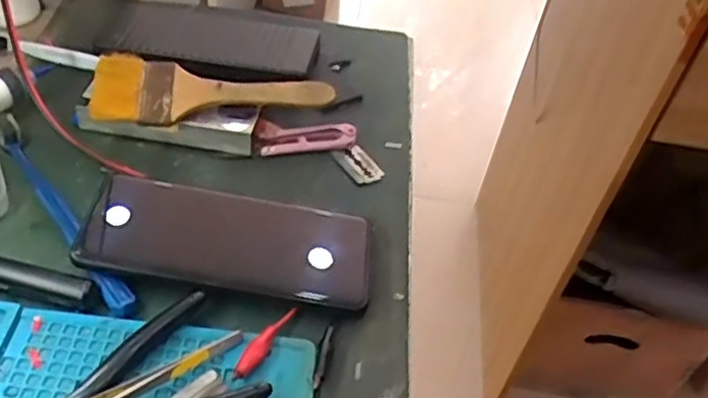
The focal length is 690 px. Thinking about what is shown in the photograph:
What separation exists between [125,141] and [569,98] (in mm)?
873

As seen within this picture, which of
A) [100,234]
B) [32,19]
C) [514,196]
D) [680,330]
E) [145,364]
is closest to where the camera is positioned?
[145,364]

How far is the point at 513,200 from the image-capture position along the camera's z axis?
146.3 centimetres

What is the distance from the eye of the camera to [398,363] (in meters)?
0.36

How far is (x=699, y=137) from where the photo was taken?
768 millimetres

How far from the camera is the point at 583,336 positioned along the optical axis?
114.7 cm

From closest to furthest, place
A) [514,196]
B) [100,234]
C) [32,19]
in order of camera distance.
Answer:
[100,234] → [32,19] → [514,196]

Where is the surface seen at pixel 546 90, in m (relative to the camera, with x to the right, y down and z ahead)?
(0.312, -0.176, 1.160)

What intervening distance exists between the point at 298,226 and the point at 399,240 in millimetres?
66

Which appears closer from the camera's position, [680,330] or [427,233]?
[680,330]

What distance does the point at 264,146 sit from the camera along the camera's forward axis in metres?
0.47

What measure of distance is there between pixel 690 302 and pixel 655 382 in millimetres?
222

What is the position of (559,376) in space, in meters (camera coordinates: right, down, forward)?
(0.361, 0.312, 1.226)

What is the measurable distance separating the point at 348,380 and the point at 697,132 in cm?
57.0

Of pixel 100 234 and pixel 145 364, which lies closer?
pixel 145 364

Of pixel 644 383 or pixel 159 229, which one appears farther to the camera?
pixel 644 383

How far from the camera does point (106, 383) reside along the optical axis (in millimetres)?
321

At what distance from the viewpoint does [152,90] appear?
0.47 m

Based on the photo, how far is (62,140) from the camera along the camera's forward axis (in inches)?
17.66

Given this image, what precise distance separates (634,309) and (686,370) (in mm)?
190

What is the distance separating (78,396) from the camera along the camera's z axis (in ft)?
1.02

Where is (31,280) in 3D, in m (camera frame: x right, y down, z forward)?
(-0.175, 0.044, 0.357)

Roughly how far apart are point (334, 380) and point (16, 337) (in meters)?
0.17
